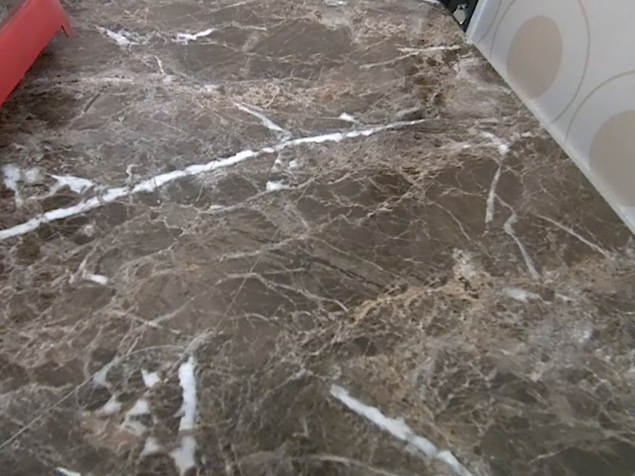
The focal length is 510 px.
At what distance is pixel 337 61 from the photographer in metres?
0.337

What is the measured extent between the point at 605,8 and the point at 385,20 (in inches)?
5.59

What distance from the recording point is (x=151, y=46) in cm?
31.2

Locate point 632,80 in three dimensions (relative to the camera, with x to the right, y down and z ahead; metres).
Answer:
(0.197, -0.093, 0.349)

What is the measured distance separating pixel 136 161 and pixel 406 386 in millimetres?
160

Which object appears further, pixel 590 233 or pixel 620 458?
pixel 590 233

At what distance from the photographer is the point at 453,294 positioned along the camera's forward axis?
234 millimetres

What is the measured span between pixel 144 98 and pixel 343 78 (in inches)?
4.86

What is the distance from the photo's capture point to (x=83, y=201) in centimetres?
22.5

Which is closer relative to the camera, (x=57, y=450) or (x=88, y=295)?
(x=57, y=450)

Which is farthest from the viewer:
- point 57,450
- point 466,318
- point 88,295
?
point 466,318

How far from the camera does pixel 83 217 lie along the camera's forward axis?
0.721ft

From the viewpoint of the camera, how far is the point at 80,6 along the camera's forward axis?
1.080 ft

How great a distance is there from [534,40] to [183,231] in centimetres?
33.1

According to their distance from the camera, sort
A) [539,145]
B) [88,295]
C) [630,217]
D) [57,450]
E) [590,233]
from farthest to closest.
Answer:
1. [630,217]
2. [539,145]
3. [590,233]
4. [88,295]
5. [57,450]

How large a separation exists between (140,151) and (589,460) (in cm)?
22.8

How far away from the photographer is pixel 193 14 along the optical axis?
34.4cm

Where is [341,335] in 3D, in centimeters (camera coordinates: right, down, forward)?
(0.9, 3.7, 20.9)

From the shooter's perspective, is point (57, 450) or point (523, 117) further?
point (523, 117)

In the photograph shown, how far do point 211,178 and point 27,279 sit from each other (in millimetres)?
95

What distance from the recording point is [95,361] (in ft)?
0.594

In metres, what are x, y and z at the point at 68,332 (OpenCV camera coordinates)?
(-0.096, 0.034, 0.185)

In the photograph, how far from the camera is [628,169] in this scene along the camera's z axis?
1.168 ft
